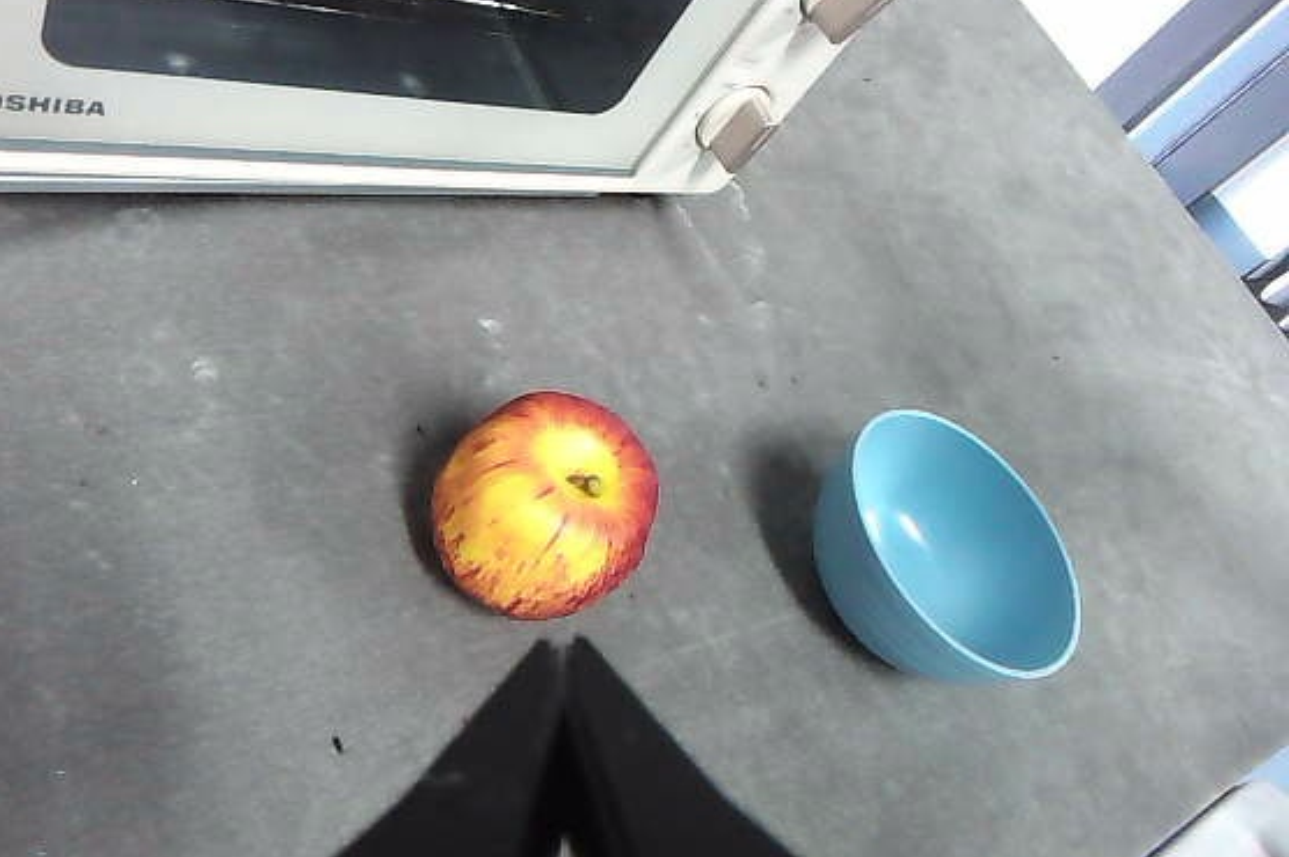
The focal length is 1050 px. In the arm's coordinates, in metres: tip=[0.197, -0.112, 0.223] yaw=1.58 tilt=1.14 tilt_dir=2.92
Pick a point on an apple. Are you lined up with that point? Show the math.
Apple: pixel (543, 508)
Spot straight below the gripper: below the picture
Offset right in the picture ≈ 0.061 m
Offset up in the picture ≈ 0.137 m
Picture right, in the arm's axes = (cos(yaw), sin(yaw)) = (cos(1.58), sin(1.58)) = (-0.009, 1.000)
Picture up, in the arm's axes = (-sin(yaw), cos(yaw)) = (-1.000, -0.009)
Move = offset right × picture right + offset up × picture up = 0.061 × (-0.009, 1.000) + 0.137 × (-1.000, -0.009) = (-0.138, 0.060) m
New position = tip + move = (0.197, -0.112) + (-0.138, 0.060) = (0.059, -0.052) m
Length of the move = √((-0.138)² + 0.060²) = 0.150 m
Lined up (within 0.02 m)? 0.150 ≥ 0.02, so no
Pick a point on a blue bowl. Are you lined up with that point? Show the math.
Blue bowl: pixel (947, 543)
Spot straight below the gripper: below the picture
Offset right in the picture ≈ 0.287 m
Offset up in the picture ≈ 0.219 m
Picture right, in the arm's axes = (cos(yaw), sin(yaw)) = (cos(1.58), sin(1.58)) = (-0.009, 1.000)
Picture up, in the arm's axes = (-sin(yaw), cos(yaw)) = (-1.000, -0.009)
Move = offset right × picture right + offset up × picture up = 0.287 × (-0.009, 1.000) + 0.219 × (-1.000, -0.009) = (-0.222, 0.285) m
New position = tip + move = (0.197, -0.112) + (-0.222, 0.285) = (-0.025, 0.173) m
Length of the move = √((-0.222)² + 0.285²) = 0.361 m
Lined up (within 0.02 m)? 0.361 ≥ 0.02, so no
